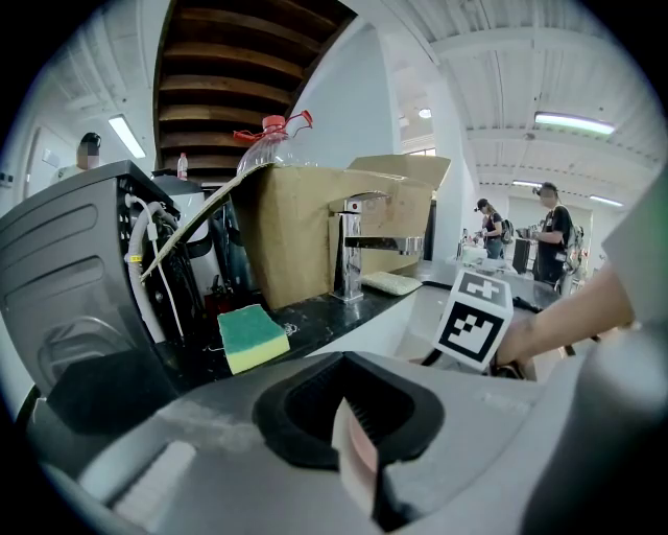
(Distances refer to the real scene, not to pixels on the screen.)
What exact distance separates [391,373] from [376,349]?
21.6cm

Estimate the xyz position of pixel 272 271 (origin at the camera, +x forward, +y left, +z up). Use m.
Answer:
(0.311, 0.134, -0.001)

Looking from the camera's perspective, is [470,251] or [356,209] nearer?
[356,209]

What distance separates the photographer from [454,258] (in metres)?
1.004

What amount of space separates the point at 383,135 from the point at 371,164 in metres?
0.211

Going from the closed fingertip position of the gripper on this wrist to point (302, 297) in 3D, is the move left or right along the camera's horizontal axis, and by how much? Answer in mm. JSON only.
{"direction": "left", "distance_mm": 78}

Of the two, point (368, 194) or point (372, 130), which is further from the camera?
point (372, 130)

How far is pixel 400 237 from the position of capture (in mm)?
174

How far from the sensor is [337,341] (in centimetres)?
20.5

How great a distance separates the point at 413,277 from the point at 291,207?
353 mm

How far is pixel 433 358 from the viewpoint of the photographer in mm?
219

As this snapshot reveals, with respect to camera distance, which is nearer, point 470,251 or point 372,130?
point 372,130

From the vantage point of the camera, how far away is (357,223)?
9.82 inches

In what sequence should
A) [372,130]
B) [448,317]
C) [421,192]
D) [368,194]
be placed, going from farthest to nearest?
[372,130]
[421,192]
[368,194]
[448,317]

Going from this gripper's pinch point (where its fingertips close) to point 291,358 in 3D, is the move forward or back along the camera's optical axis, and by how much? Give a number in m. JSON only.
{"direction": "forward", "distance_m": 0.041}

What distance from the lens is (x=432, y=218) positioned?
138.7 centimetres

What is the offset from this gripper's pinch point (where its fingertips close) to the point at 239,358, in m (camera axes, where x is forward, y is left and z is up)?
(0.008, 0.097, -0.027)

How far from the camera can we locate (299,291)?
0.978 feet

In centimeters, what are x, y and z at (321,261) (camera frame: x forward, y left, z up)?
(29.1, 2.9, 1.6)

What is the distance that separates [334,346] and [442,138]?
6.041 feet

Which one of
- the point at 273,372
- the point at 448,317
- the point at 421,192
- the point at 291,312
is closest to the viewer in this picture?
the point at 273,372

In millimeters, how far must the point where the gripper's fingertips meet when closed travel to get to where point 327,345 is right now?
96

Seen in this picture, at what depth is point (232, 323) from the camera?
16.0cm

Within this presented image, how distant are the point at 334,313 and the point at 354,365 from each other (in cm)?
14.5

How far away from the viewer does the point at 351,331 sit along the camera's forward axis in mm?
222

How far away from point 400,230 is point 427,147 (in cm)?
506.7

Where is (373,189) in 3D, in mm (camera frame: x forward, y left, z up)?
(304, -74, 170)
